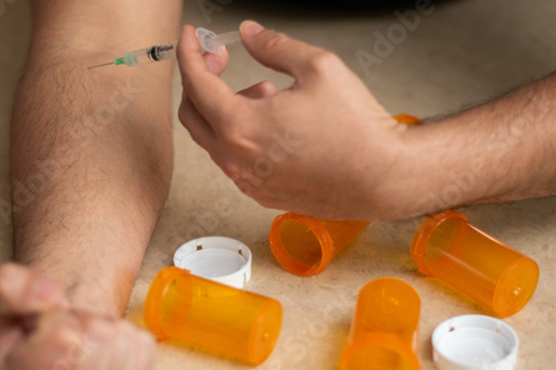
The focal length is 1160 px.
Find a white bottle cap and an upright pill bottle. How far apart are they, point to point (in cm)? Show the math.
White bottle cap: at (475, 349), depth ≈ 63.4 cm
Upright pill bottle: at (213, 315), depth ≈ 63.7 cm
Offset across the image ≈ 14.5 cm
Depth offset = 63.7 - 63.4 = 0.3 cm
Total distance = √(offset across the image² + depth offset²) = √(14.5² + 0.3²) = 14.5 cm
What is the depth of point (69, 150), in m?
0.71
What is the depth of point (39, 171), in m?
0.71
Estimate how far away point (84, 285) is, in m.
0.64
